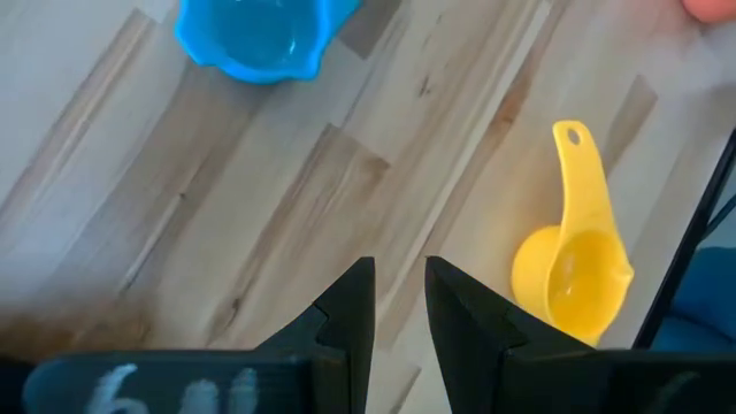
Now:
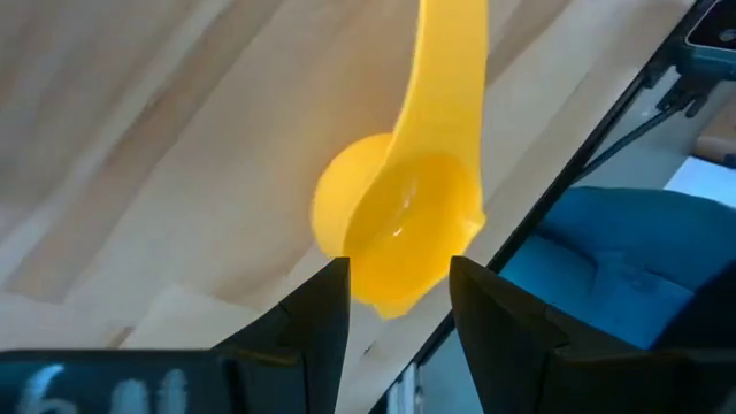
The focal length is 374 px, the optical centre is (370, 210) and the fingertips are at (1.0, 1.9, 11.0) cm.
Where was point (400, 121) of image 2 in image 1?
[565, 214]
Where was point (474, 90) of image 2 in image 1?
[602, 189]
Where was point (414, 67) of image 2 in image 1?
[565, 183]
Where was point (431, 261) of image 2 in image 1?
[599, 309]
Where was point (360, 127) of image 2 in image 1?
[530, 224]
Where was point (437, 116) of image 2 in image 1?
[584, 207]
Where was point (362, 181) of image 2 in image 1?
[547, 260]
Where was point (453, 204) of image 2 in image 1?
[605, 264]
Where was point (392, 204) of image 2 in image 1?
[561, 270]
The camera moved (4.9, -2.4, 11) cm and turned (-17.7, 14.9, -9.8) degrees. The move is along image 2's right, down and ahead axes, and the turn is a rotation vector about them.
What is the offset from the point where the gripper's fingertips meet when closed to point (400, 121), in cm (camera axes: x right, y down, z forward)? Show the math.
Match in image 1: (565, 214)
Lens distortion: small
Without the rotation = (565, 214) rotated by (17.7, -14.9, 9.8) degrees = (464, 124)
Disparity in x = 464 - 400 = 64 px
Pixels from centre = 464 - 370 = 94 px
Depth = (focal length * move right - pixels from centre * move ahead) / disparity = (374 * 4.9 - 94 * 11) / 64 = (1832.6 - 1034) / 64 = 798.6 / 64 = 12.5 cm
Right of the camera = (x - centre x) * depth / focal length = (400 - 370) * 12.5 / 374 = 1.0 cm
Down from the camera = (y - centre y) * depth / focal length = (121 - 210) * 12.5 / 374 = -3.0 cm
Offset = (right, down, depth) - fingertips = (1.0, -3.0, 12.5) - (1.0, 1.9, 11.0) = (0.0, -4.9, 1.5) cm
If I closed now, would that point be between the fingertips? no
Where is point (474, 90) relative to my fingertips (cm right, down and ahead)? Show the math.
Match in image 1: (602, 189)
Lens distortion: small
Without the rotation = (602, 189) rotated by (17.7, -14.9, 9.8) degrees = (501, 107)
Disparity in x = 501 - 474 = 27 px
Pixels from centre = 501 - 370 = 131 px
Depth = (focal length * move right - pixels from centre * move ahead) / disparity = (374 * 4.9 - 131 * 11) / 27 = (1832.6 - 1441) / 27 = 391.6 / 27 = 14.5 cm
Right of the camera = (x - centre x) * depth / focal length = (474 - 370) * 14.5 / 374 = 4.0 cm
Down from the camera = (y - centre y) * depth / focal length = (90 - 210) * 14.5 / 374 = -4.7 cm
Offset = (right, down, depth) - fingertips = (4.0, -4.7, 14.5) - (1.0, 1.9, 11.0) = (3.0, -6.6, 3.5) cm
If I closed now, would that point be between the fingertips? no
